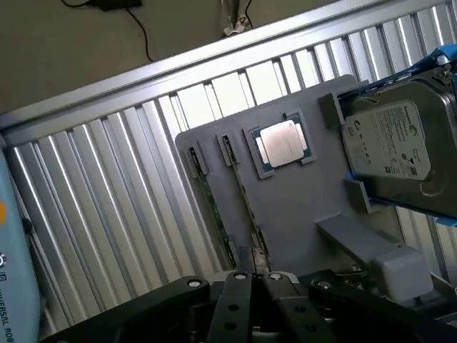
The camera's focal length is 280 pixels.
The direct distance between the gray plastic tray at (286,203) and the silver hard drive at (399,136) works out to 0.135 meters.
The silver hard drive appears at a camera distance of 0.211 meters.
